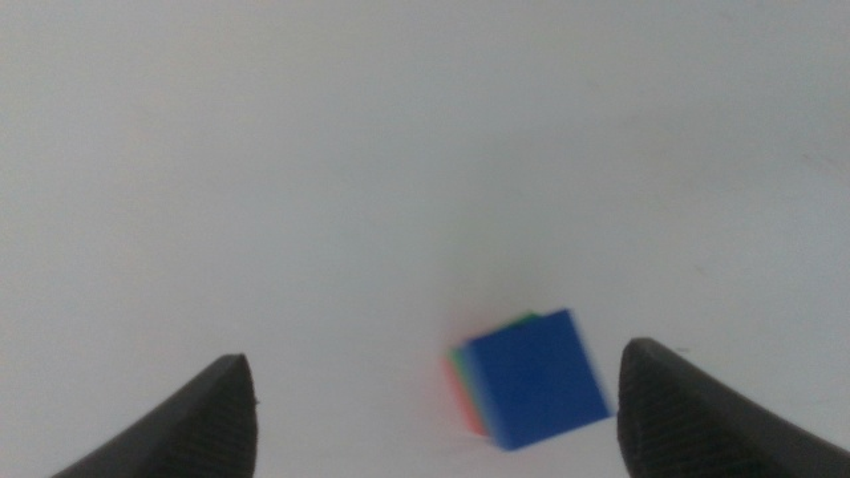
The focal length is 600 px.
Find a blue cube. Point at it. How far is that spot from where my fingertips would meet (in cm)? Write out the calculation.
Where the fingertips would meet: at (445, 395), depth ≈ 11.9 cm
Blue cube: at (538, 379), depth ≈ 26.9 cm
Ahead = object depth - fingertip depth = 26.9 - 11.9 = 15.0 cm
Right of the fingertips ≈ 4.7 cm
Down from the fingertips ≈ 3.2 cm
Straight-line distance = √(ahead² + right² + down²) = √(15.0² + 4.7² + 3.2²) = 16.0 cm
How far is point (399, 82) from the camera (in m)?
0.460
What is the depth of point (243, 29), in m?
0.462
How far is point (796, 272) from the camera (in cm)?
43.7
